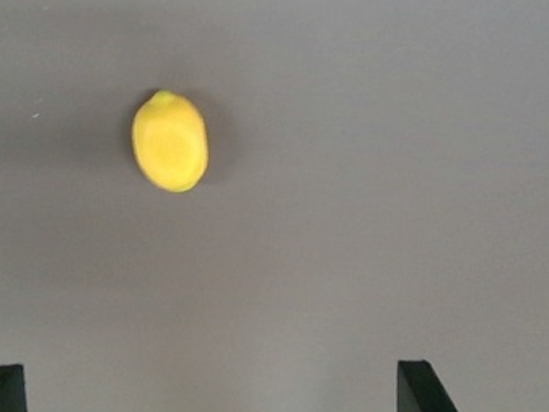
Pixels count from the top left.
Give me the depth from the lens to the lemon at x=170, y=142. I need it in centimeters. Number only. 52.9
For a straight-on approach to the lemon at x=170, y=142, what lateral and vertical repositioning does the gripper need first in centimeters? left by 5.5 / up by 1.9
